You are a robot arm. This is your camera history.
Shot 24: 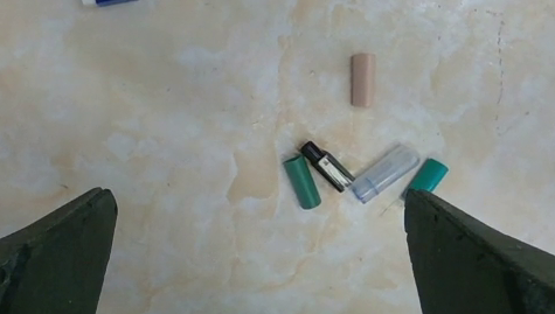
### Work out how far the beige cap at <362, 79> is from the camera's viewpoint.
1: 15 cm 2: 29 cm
2

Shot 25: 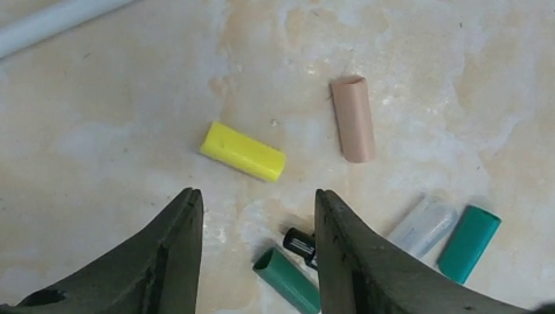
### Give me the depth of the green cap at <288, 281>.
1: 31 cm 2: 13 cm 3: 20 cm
3

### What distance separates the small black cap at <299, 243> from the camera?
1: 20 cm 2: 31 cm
1

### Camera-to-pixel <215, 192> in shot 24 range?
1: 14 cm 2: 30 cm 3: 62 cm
2

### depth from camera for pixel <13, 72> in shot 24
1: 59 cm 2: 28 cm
2

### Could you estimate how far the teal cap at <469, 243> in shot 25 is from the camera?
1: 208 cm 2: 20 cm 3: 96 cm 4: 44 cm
2

